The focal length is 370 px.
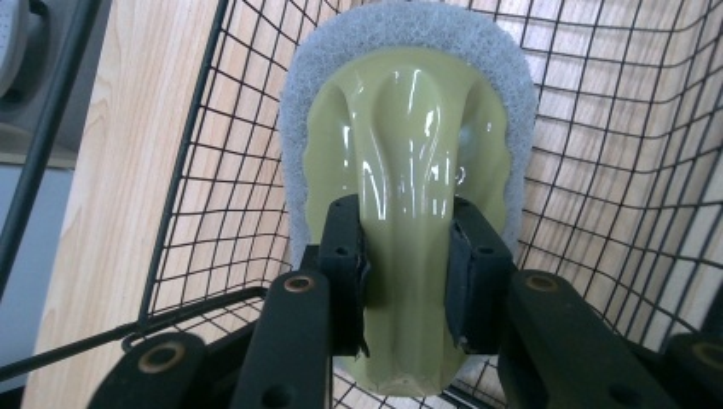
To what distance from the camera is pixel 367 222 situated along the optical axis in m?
0.088

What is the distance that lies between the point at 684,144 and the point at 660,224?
30mm

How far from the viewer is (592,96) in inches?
5.72

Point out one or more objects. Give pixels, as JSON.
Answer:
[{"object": "black wire basket", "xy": [595, 128]}]

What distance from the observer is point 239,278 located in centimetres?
21.5

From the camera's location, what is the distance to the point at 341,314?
0.077m

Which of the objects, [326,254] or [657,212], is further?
[657,212]

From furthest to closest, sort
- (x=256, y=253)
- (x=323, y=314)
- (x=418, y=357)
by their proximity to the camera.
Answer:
1. (x=256, y=253)
2. (x=418, y=357)
3. (x=323, y=314)

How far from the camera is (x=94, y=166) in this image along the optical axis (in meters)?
0.269

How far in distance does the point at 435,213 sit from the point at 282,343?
0.149 ft

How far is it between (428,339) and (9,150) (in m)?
1.378

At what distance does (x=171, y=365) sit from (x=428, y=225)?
0.057 meters

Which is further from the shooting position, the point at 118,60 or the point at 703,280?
the point at 118,60

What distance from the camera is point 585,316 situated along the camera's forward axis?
62 millimetres

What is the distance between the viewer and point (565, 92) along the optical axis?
149 mm

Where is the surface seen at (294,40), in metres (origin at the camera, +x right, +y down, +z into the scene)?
(-0.037, -0.089, 0.199)

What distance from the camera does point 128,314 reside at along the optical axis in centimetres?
25.5

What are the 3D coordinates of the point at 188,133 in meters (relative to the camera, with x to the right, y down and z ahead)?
(-0.060, -0.025, 0.128)
